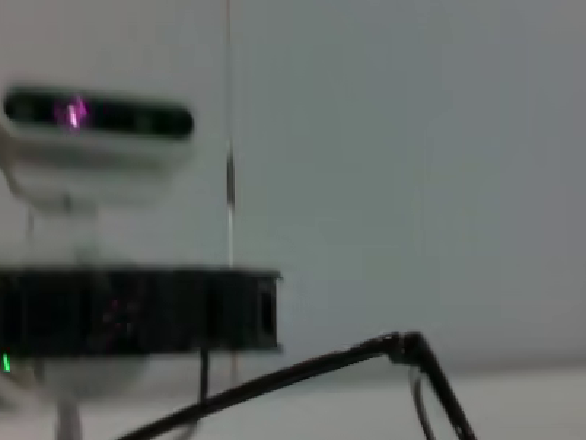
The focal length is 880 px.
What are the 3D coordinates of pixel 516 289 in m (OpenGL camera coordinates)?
(0.232, -0.072, -0.912)

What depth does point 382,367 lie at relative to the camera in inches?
35.93

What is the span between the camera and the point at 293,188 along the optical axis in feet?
2.741

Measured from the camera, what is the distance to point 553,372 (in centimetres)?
90.8

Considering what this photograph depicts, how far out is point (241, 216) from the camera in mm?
832

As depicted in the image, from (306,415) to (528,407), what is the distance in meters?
0.206

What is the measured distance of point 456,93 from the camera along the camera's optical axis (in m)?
0.844

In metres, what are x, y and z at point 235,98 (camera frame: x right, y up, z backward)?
(-0.052, 0.110, -0.798)

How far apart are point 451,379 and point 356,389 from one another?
0.106 meters

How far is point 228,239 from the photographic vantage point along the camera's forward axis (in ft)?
2.740

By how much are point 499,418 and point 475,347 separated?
0.133 m

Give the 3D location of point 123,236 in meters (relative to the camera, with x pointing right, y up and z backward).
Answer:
(-0.154, -0.015, -0.810)

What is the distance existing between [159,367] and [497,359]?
0.349m

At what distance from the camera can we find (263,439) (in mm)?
770

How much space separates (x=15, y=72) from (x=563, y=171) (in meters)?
0.529

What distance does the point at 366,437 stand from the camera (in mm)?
777

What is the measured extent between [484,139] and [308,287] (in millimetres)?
227

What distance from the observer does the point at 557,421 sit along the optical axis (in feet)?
2.596
